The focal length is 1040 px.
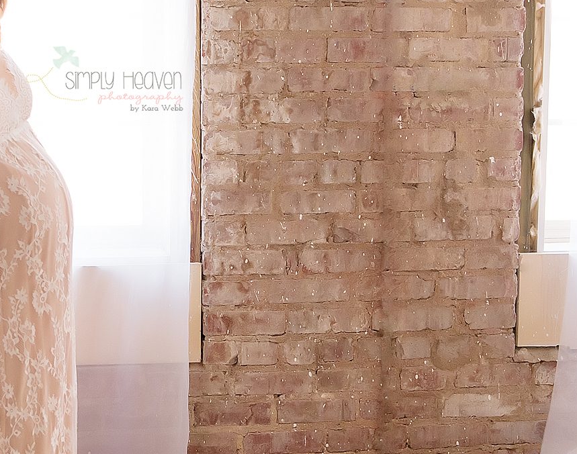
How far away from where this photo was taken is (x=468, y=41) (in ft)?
10.4

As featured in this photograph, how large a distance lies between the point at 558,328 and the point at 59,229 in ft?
5.71

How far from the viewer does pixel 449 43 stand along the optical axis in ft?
10.4

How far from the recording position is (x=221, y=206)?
10.2ft

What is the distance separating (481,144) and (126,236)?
3.65 feet

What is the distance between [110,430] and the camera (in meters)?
3.09

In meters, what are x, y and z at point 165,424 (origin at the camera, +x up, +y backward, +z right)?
(-0.59, -3.10, -0.37)

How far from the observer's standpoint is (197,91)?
3.10m

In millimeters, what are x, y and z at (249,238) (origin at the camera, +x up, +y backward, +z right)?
(-33, -3125, -118)

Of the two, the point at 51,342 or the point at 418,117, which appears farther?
the point at 418,117

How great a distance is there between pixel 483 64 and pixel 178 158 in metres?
0.97

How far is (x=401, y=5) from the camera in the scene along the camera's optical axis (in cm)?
314

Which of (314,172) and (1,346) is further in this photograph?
(314,172)

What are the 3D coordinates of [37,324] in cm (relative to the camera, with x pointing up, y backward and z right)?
(-21, -225, -55)

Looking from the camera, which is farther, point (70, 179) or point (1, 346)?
point (70, 179)

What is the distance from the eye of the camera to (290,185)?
313 cm

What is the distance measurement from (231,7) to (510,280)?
120cm

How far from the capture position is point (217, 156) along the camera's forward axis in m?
3.09

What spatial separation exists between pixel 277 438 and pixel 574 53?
58.3 inches

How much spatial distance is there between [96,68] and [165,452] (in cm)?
115

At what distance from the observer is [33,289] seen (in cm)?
224
